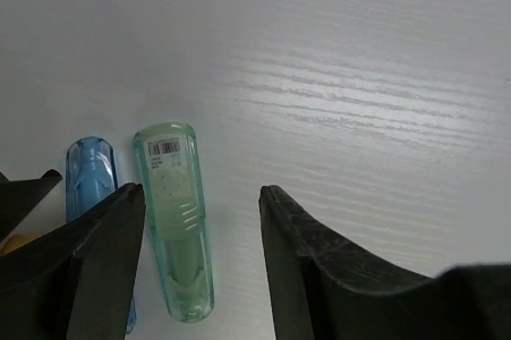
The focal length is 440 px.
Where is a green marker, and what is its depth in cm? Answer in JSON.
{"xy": [175, 230], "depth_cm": 18.6}
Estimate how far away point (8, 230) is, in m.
0.180
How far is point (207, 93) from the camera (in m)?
0.195
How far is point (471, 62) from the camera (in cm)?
20.2
